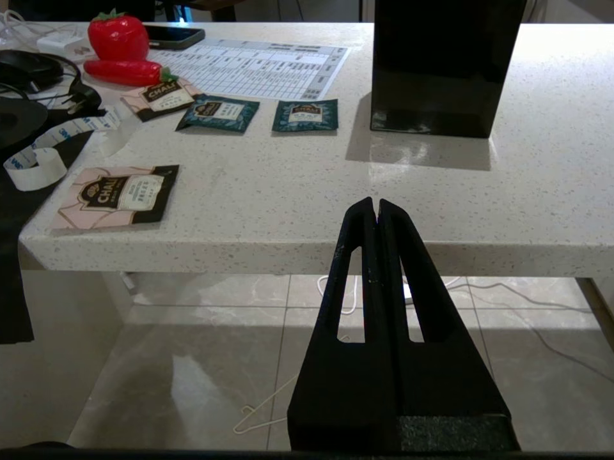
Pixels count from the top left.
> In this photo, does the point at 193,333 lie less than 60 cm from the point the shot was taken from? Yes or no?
No.
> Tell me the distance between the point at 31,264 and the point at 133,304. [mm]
roughly 1115 mm
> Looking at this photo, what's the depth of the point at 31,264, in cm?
Its depth is about 38.5 cm.
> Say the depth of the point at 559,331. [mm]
Maybe 1234 mm.
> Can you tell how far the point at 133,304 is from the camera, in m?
That's 1.427 m.
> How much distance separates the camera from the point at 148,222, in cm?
35.9 cm or so.
